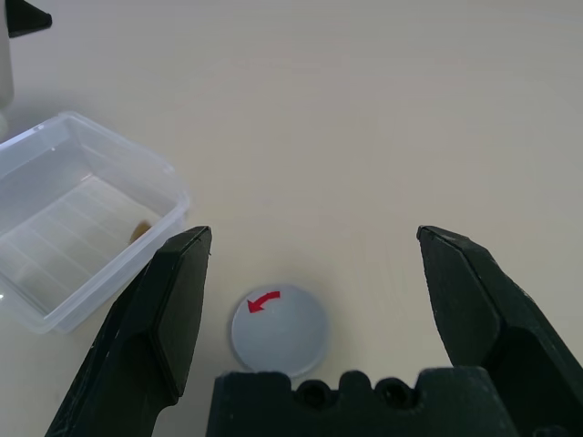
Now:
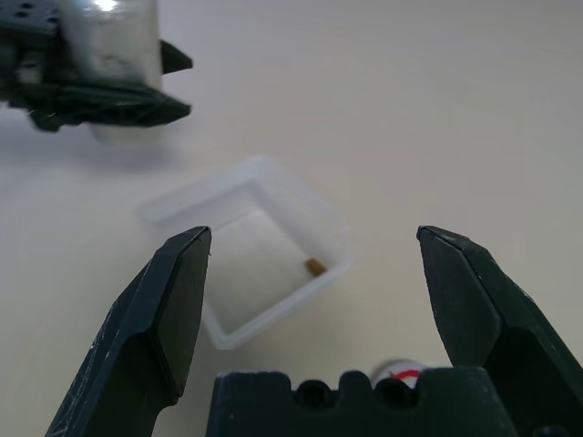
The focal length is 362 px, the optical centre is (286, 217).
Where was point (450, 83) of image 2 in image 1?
[295, 14]
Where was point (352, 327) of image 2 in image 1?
hidden
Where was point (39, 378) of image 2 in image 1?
out of view
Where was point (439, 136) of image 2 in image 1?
[288, 65]
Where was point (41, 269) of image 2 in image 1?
out of view
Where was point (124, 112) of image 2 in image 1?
out of view
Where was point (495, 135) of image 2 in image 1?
[341, 55]
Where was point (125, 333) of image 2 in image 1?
on the gripper
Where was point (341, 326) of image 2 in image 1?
hidden
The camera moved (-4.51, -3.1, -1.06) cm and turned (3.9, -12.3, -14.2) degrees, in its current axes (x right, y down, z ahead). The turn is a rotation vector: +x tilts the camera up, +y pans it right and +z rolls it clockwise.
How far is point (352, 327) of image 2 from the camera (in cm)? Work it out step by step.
Match in image 1: hidden, so can't triangulate
Depth by eye ≈ 22.2 cm
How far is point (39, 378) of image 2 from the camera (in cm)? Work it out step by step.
Match in image 1: out of view, so can't triangulate
Depth by eye ≈ 19.6 cm
